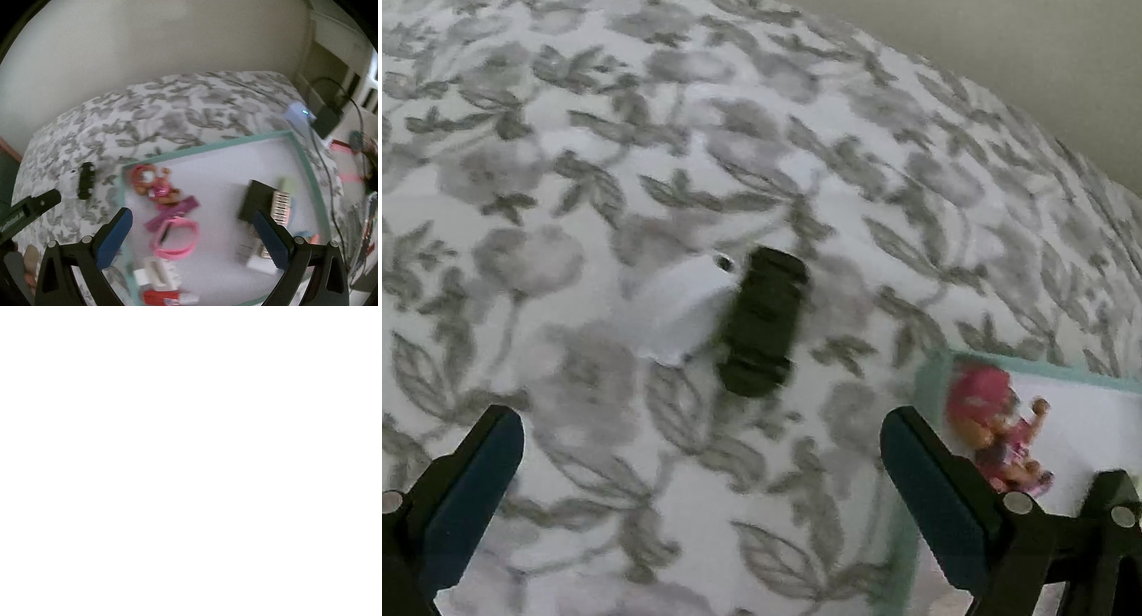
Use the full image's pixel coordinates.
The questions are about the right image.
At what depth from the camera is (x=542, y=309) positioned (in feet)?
0.689

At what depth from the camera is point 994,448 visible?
212mm

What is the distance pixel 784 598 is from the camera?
18.7 cm

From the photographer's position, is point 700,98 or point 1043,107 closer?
point 700,98

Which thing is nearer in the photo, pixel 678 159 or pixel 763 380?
pixel 763 380

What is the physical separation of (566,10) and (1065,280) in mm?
481

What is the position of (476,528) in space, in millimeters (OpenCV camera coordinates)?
(-58, 49, 70)

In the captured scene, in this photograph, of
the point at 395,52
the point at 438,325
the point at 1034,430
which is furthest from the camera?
the point at 395,52

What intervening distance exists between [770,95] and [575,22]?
18.6 cm

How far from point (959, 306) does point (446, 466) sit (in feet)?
0.895

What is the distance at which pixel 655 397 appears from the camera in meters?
0.208

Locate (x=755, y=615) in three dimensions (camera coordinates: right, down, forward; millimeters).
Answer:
(2, 154, 181)

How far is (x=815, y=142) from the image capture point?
0.286 metres

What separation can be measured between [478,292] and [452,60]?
9.15 inches

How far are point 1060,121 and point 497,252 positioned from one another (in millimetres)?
570

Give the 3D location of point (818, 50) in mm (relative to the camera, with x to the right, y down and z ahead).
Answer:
(54, -217, 327)

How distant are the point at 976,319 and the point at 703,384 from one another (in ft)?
0.582

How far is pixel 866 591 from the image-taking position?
7.68 inches

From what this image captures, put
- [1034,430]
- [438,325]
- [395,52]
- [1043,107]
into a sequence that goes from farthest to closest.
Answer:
[1043,107], [395,52], [1034,430], [438,325]

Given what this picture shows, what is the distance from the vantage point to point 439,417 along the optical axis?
0.177 m

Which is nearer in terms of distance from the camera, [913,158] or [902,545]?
[902,545]

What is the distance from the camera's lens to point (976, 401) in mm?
208

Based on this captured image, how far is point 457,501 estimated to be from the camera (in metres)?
0.066
